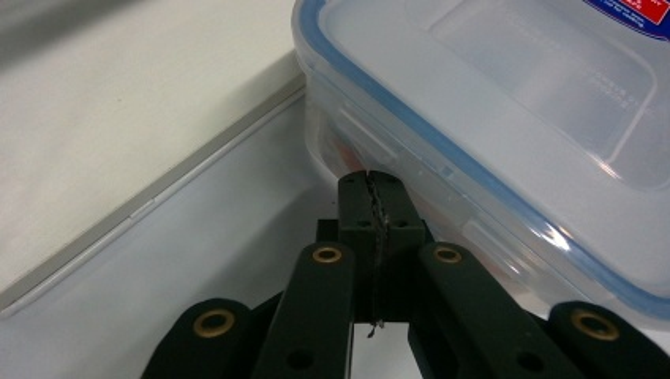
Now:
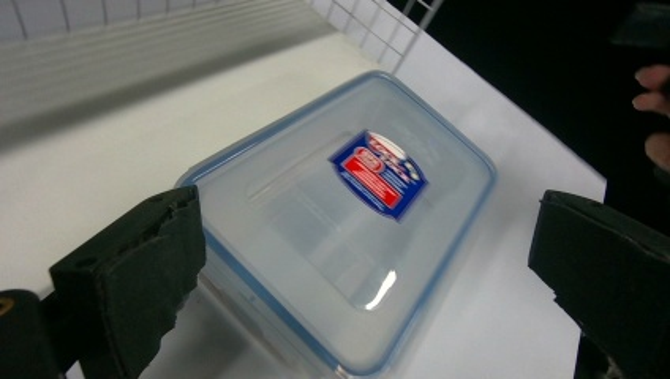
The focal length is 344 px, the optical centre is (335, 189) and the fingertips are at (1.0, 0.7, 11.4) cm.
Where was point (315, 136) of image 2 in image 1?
out of view
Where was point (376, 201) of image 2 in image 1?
[630, 13]
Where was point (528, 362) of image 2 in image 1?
out of view
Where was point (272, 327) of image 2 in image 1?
[487, 216]
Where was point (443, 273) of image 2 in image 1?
out of view
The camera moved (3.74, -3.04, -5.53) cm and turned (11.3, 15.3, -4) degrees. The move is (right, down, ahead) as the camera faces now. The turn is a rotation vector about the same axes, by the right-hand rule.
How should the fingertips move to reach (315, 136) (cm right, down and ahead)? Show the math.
In image 1: out of view, so can't triangulate
Depth: about 19.3 cm
Right of the camera = (x - centre x) * depth / focal length = (315 - 335) * 19.3 / 344 = -1.1 cm
Down from the camera = (y - centre y) * depth / focal length = (136 - 189) * 19.3 / 344 = -3.0 cm
Offset = (right, down, depth) - fingertips = (-1.1, -3.0, 19.3) - (1.0, 0.7, 11.4) = (-2.1, -3.7, 7.9) cm
Is that point where the fingertips would close? no
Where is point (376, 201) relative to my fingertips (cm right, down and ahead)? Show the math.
In image 1: (630, 13)
Lens distortion: small
Corrected for the turn = (630, 13) rotated by (-11.3, -15.3, 4) degrees = (492, 125)
Parallax in x = 492 - 376 = 116 px
Pixels from centre = 492 - 335 = 157 px
Depth = (focal length * move right - pixels from centre * move ahead) / parallax = (344 * 3.74 - 157 * (-5.53)) / 116 = (1286.56 - (-868.21)) / 116 = 2154.77 / 116 = 18.6 cm
Right of the camera = (x - centre x) * depth / focal length = (376 - 335) * 18.6 / 344 = 2.2 cm
Down from the camera = (y - centre y) * depth / focal length = (201 - 189) * 18.6 / 344 = 0.6 cm
Offset = (right, down, depth) - fingertips = (2.2, 0.6, 18.6) - (1.0, 0.7, 11.4) = (1.2, -0.1, 7.2) cm
Is that point where the fingertips would close? no
